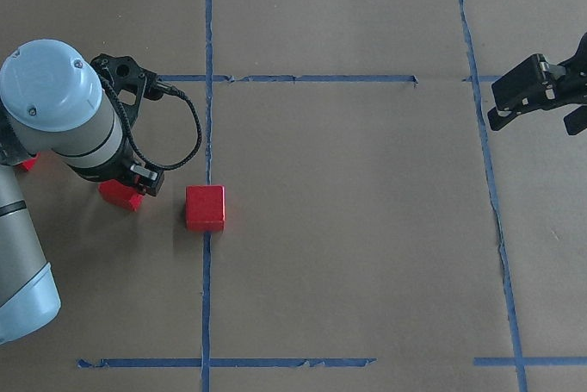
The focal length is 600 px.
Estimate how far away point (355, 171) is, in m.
0.851
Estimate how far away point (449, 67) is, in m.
0.903
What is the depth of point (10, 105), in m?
0.491
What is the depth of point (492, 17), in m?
0.939
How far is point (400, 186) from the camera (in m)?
0.841
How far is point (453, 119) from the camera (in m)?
0.880
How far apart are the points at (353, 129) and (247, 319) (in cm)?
30.7
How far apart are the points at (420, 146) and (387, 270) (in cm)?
18.6
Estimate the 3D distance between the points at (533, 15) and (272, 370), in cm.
66.9
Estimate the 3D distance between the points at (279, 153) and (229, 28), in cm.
21.8
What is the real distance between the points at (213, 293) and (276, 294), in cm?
8.2
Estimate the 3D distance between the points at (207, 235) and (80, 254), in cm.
17.2
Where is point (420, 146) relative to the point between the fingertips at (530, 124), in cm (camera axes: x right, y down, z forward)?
-3.9, 2.2, 23.1
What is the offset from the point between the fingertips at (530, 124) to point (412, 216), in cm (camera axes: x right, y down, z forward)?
-6.2, 11.8, 19.4
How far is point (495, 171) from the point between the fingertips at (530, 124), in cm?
23.7
